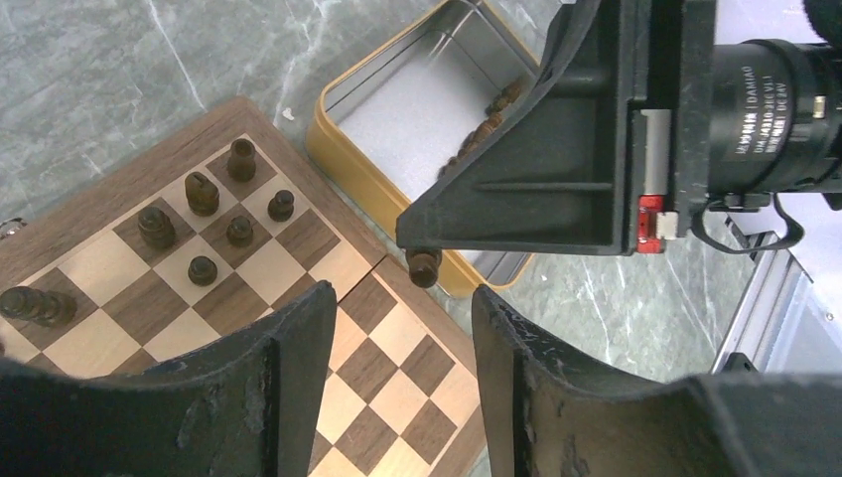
Quick sanity check: is the board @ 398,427 closer than 230 millimetres to the end effector tips? Return JSON.

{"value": true}

Along the tool's pointing axis, how far past the tip is the dark pawn @ 33,305 in mm? Return JSON.

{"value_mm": 11}

left shift needed to align gripper with the dark pawn @ 33,305? Return JSON.

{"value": true}

